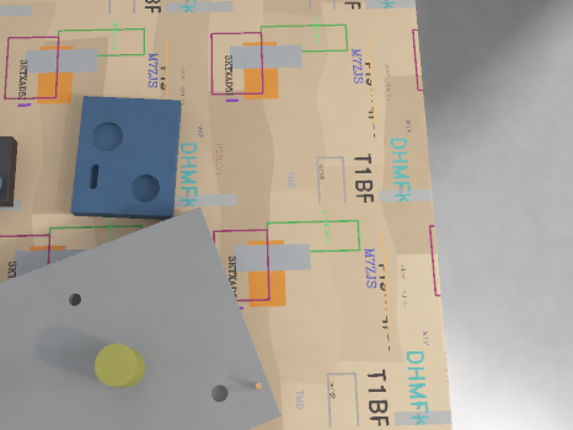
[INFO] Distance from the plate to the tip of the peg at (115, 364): 4 centimetres
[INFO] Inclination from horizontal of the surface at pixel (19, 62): 0°
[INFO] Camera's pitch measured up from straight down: 14°
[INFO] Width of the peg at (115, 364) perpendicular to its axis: 3 centimetres
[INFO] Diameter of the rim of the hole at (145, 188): 2 centimetres
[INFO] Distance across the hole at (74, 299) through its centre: 1 centimetre
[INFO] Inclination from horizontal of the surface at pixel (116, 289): 0°
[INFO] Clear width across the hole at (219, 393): 1 centimetre
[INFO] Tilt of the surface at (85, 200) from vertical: 90°
